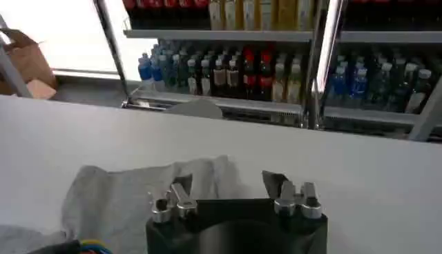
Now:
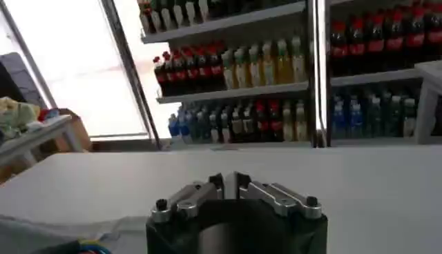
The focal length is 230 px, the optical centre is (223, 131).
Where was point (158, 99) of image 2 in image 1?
[126, 32]
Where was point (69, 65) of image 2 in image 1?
out of view
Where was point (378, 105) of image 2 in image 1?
[387, 72]
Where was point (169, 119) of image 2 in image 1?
[140, 59]
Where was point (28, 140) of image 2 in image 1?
out of view
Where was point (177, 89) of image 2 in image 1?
[149, 20]
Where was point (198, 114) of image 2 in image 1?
[174, 57]
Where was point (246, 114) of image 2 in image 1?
[231, 63]
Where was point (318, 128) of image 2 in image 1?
[313, 90]
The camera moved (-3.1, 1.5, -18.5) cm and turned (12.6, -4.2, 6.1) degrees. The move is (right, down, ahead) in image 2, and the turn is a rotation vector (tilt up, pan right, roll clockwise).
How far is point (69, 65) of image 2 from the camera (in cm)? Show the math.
Match in image 1: out of view, so can't triangulate
Depth ~ 236.8 cm
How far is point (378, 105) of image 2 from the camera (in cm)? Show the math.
Match in image 1: (387, 72)
Lens distortion: small
Corrected for the turn = (387, 72) rotated by (-12.6, 4.2, -6.1) degrees = (402, 104)
Shift in x = 402 - 378 = 24 px
Pixels from centre = 402 - 223 = 179 px
Depth = (focal length * move right - pixels from centre * move ahead) / shift = (230 * (-3.1) - 179 * (-18.5)) / 24 = (-713 - (-3311.5)) / 24 = 2598.5 / 24 = 108.3 cm
